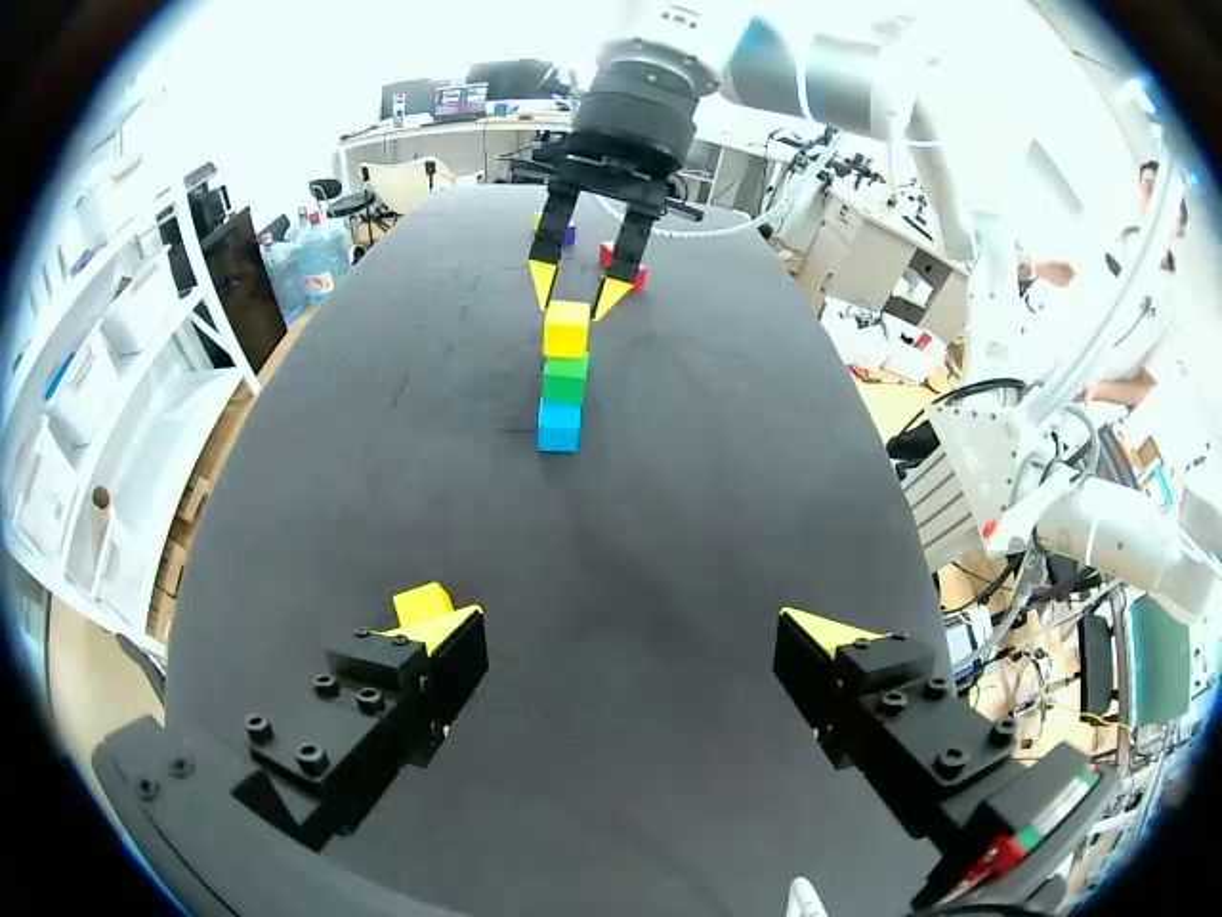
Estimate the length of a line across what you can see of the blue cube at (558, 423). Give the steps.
Physical span: about 3.6 cm
Edge pixels: (557, 451), (560, 403)
Span in pixels = sqrt((560 - 557)^2 + (451 - 403)^2) = 48 px
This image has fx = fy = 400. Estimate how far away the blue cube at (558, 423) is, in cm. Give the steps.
Depth = focal length * physical span / span in pixels = 400 * 3.6 / 48 = 30.0 cm
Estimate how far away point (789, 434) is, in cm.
36.5
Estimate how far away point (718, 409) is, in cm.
36.6
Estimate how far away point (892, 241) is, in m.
1.452
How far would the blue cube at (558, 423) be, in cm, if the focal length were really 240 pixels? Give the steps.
Depth = focal length * physical span / span in pixels = 240 * 3.6 / 48 = 18.0 cm
